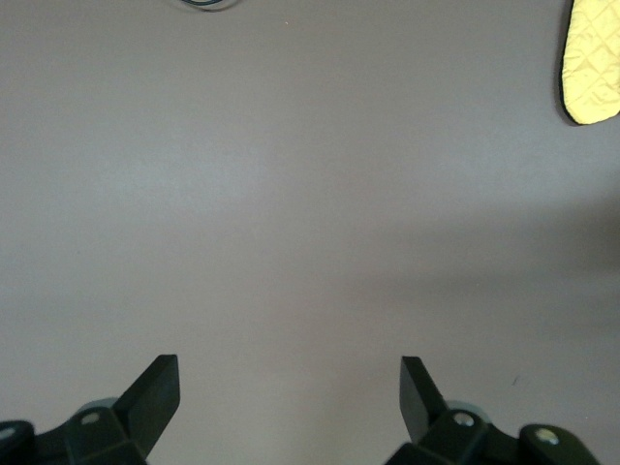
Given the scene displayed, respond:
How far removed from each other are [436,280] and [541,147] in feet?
0.865

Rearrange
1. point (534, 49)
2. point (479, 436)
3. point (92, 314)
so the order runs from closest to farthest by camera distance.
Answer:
point (479, 436) < point (534, 49) < point (92, 314)

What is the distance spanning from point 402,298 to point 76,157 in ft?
1.854

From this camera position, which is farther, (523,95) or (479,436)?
(523,95)

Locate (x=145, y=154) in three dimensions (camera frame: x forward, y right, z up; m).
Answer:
(0.585, -0.262, 0.129)

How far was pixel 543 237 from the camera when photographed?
0.597 m

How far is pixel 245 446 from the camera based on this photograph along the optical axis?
2.081ft

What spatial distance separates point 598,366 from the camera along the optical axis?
618mm

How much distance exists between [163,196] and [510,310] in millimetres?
588

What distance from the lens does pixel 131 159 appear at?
23.08 inches

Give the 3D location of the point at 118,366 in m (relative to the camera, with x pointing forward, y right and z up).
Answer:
(0.621, -0.324, -0.217)

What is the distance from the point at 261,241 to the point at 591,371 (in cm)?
58.7

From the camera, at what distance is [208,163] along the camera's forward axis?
1.924ft

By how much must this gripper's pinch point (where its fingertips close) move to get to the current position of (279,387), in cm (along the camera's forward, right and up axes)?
(45.9, -4.6, -18.9)

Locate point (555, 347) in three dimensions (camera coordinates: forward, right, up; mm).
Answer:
(615, 401, -183)

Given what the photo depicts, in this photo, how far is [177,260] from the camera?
0.602m

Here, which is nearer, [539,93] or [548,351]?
[539,93]

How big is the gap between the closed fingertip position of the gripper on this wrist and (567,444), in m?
0.103

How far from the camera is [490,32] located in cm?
56.6

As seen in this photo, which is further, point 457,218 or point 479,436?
point 457,218

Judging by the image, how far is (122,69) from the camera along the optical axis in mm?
573

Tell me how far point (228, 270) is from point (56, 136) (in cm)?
34.1

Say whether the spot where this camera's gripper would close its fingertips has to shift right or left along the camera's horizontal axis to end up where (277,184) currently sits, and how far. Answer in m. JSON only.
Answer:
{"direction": "left", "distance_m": 0.045}

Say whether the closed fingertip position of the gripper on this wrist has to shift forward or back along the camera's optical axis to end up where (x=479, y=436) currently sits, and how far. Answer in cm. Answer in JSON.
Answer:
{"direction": "back", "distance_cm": 6.7}

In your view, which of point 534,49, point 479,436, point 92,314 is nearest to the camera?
point 479,436

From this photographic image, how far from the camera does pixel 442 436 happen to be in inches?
3.87

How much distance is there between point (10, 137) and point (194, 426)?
553 mm
